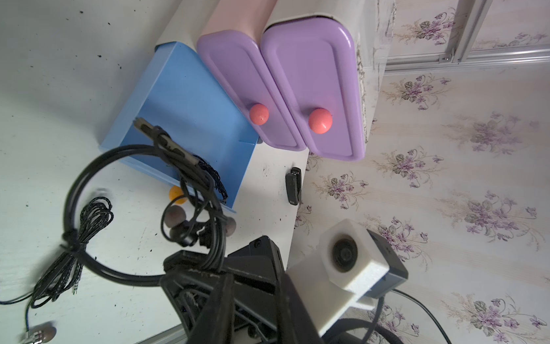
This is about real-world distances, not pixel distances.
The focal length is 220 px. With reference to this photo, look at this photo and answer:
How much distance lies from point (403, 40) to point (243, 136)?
63.5 cm

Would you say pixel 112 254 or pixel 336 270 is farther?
pixel 112 254

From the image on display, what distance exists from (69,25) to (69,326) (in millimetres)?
275

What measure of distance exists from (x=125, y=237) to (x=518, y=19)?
3.101 ft

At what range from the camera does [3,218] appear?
162mm

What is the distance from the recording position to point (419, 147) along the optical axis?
0.735m

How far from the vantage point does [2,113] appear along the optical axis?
0.152 meters

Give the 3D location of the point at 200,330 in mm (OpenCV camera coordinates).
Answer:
(-22, 43, 66)

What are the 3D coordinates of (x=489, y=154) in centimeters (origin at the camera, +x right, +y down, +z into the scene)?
(58.9, -4.9, 66.5)

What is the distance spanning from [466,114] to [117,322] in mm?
935

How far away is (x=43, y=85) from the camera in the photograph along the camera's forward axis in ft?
0.555

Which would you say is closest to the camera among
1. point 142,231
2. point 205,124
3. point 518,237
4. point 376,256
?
point 376,256

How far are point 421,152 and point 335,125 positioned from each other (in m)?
0.622

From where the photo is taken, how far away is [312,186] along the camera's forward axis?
0.849 m

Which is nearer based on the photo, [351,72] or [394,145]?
[351,72]

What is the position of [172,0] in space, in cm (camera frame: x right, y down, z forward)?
(-13.0, -20.4, 25.9)

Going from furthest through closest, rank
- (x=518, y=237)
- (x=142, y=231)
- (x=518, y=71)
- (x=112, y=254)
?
(x=518, y=71), (x=518, y=237), (x=142, y=231), (x=112, y=254)

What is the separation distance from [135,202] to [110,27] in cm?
18.1

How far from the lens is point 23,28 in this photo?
153 mm

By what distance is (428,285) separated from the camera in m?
0.672

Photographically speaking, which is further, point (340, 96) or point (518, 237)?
point (518, 237)

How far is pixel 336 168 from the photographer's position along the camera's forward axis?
825 millimetres

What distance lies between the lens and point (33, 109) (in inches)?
6.55
